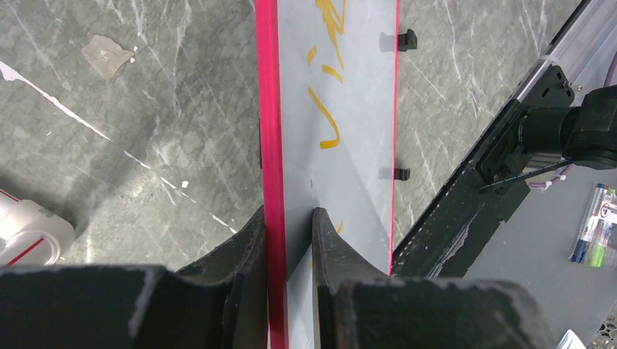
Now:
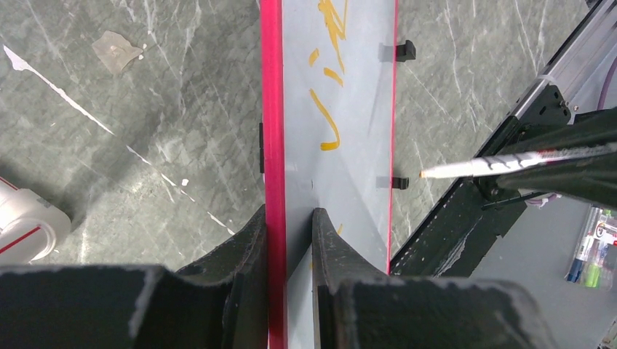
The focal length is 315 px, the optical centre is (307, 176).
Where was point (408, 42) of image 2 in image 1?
[410, 31]
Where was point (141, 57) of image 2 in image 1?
[132, 60]
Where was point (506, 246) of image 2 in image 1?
[509, 230]
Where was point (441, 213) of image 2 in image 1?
[443, 201]
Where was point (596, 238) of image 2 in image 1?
[601, 218]
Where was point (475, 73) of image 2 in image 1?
[475, 57]
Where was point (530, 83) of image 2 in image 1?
[532, 65]
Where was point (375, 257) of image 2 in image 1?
[378, 247]
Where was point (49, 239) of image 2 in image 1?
[53, 249]
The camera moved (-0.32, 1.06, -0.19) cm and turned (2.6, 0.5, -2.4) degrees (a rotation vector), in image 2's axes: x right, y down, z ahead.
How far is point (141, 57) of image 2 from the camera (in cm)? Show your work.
Match in image 1: (132, 60)
Lens distortion: small
With the camera's turn undone = (132, 60) rotated by (-2.6, -0.5, 2.4) degrees = (136, 68)
Parallax in y = 68 - 57 = 11 px
Pixels from centre = 68 - 176 = -108 px
Depth = (focal length · move down - pixels from centre · move ahead) / parallax = (315 · 1.06 - (-108) · (-0.19)) / 11 = (333.9 - 20.52) / 11 = 313.38 / 11 = 28.5 cm
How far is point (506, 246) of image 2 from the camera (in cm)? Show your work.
Match in image 1: (509, 230)
Lens distortion: small
With the camera's turn undone = (509, 230) rotated by (-2.6, -0.5, 2.4) degrees = (504, 253)
Parallax in y = 253 - 246 = 7 px, too small to triangulate
Depth by eye ≈ 47.5 cm
